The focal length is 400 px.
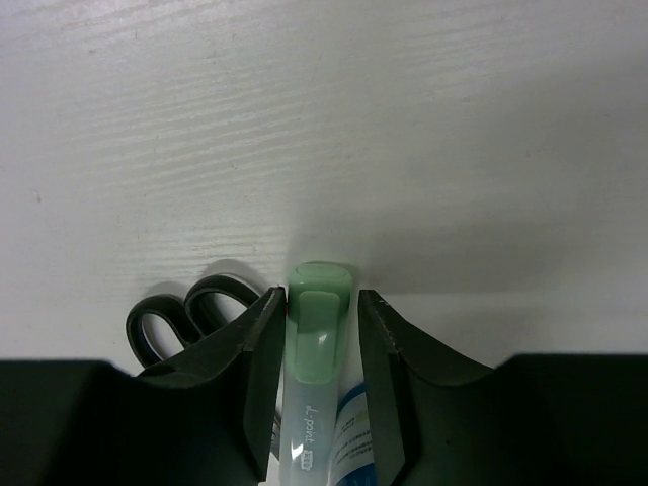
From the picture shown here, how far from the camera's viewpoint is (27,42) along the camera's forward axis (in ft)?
0.42

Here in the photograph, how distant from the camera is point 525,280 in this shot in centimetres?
14.7

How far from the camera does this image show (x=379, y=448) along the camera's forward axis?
0.10 m

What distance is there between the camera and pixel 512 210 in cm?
13.6

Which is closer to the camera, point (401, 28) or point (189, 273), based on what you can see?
point (401, 28)

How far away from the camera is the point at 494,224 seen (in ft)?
0.46

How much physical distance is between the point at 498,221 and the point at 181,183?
0.371 ft

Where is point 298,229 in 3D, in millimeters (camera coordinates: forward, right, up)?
(147, -8, 4)

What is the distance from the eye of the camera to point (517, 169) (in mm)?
130

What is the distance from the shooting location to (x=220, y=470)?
6.9cm

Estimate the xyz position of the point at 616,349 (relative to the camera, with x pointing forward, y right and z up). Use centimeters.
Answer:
(15.5, 11.6, -4.3)

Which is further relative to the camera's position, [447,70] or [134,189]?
[134,189]

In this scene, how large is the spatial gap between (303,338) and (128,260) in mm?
77

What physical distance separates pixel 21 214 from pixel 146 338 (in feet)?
0.23

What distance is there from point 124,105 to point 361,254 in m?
0.10

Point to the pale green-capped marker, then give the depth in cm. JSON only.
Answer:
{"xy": [320, 304], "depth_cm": 14.2}

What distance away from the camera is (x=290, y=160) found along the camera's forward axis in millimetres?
136

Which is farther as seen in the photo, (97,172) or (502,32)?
(97,172)
